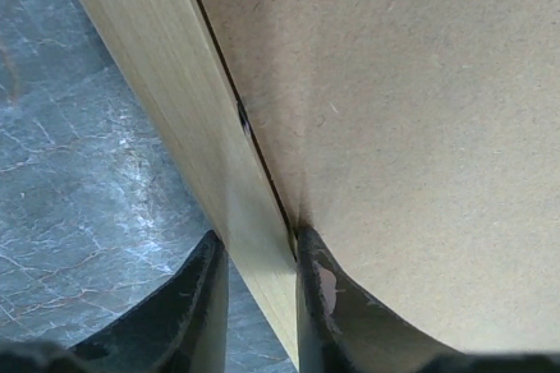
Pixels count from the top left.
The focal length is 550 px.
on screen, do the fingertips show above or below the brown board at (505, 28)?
below
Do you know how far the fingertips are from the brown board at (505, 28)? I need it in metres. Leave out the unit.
0.079
